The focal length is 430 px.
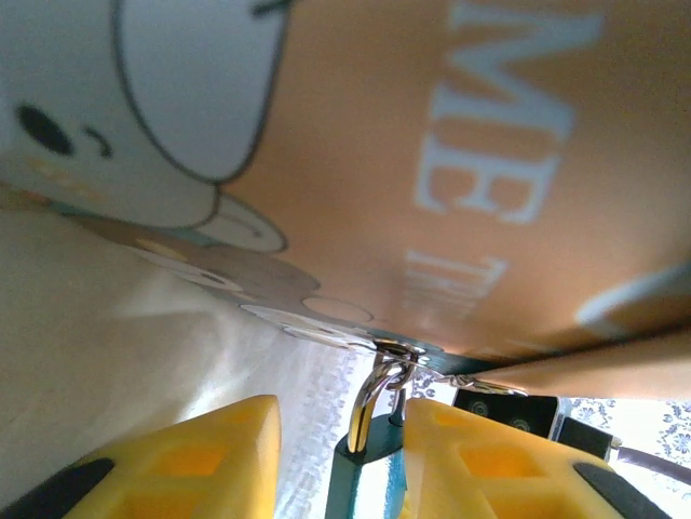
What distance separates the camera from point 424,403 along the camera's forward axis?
8.5 cm

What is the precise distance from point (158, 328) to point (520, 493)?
65 mm

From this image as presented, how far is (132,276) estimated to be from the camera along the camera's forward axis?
6.8 centimetres

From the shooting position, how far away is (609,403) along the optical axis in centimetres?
65.3

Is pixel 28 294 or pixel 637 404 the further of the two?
pixel 637 404

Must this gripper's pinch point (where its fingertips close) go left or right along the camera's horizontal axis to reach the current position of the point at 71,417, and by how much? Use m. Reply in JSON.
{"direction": "left", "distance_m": 0.040}

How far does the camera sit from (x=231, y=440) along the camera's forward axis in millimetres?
70

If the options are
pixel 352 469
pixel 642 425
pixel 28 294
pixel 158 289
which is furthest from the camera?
pixel 642 425

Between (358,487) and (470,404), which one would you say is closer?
(358,487)

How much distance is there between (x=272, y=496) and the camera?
84 millimetres

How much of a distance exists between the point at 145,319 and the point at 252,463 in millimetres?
30

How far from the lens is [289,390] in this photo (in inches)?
6.99

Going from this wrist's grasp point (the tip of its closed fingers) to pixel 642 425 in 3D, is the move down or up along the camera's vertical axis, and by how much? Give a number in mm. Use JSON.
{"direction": "down", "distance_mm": 214}

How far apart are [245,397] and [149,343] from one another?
0.060 metres

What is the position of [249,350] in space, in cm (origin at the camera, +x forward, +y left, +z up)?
(12.5, 2.6, -2.6)

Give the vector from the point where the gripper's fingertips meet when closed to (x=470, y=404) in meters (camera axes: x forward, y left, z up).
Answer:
(0.095, -0.058, -0.029)

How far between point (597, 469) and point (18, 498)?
81 mm

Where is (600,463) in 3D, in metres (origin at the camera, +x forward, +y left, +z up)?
(0.064, -0.040, -0.031)

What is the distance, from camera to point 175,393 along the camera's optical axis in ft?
0.291

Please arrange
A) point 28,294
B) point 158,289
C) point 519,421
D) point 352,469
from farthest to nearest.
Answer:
1. point 519,421
2. point 352,469
3. point 158,289
4. point 28,294

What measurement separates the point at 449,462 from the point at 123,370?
0.055 m

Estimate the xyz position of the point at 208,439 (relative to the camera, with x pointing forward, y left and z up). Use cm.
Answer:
(7.1, 2.2, -3.0)

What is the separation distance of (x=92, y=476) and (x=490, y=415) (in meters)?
0.161

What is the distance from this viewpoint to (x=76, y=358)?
60 millimetres

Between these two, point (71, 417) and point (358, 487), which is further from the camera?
point (358, 487)

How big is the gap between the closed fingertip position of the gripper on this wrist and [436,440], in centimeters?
2.8

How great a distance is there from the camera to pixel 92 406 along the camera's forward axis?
6.5 cm
